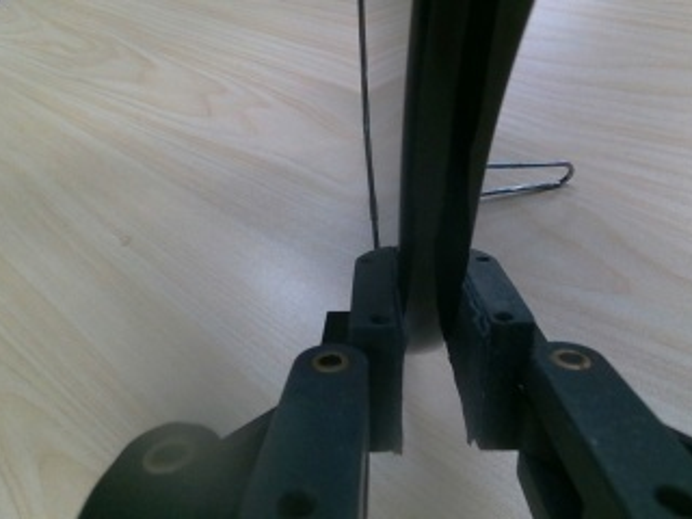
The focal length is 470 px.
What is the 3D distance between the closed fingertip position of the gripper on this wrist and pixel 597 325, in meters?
0.085

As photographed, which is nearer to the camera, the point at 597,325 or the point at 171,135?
the point at 597,325

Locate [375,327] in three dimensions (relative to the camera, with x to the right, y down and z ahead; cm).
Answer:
(0.5, 1.1, 7.6)

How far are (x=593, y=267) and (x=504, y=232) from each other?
3.6cm

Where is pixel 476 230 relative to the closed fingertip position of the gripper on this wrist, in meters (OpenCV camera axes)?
(0.037, -0.019, 0.080)

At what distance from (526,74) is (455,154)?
0.210 m

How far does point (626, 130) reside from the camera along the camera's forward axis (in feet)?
0.667

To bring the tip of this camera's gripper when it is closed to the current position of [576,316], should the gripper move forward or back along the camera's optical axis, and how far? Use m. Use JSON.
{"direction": "forward", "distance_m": 0.049}

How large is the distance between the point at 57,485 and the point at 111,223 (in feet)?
0.410

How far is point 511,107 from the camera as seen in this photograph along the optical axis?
0.751 feet

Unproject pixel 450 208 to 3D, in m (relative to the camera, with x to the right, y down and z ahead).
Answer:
(0.016, -0.008, 0.071)

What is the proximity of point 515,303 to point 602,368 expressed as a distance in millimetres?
17

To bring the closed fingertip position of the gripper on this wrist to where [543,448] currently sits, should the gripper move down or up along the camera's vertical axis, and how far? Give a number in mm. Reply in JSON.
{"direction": "down", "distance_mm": 22}

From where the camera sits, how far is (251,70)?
30.3 cm

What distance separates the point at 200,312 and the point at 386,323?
0.142 metres

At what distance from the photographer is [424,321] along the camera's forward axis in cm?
9.1

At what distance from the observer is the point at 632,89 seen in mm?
216

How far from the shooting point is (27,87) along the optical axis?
0.359 meters

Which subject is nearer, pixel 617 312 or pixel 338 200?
pixel 617 312

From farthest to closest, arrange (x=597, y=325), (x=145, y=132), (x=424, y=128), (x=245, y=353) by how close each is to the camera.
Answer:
1. (x=145, y=132)
2. (x=245, y=353)
3. (x=597, y=325)
4. (x=424, y=128)

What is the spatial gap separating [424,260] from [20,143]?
330 mm

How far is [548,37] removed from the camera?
0.254 meters

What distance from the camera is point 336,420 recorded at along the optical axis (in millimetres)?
59

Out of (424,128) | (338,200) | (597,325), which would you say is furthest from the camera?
(338,200)

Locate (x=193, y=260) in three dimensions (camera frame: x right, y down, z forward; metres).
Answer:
(-0.069, 0.000, 0.219)

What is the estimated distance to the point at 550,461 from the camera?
67 millimetres

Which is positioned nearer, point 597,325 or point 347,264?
point 597,325
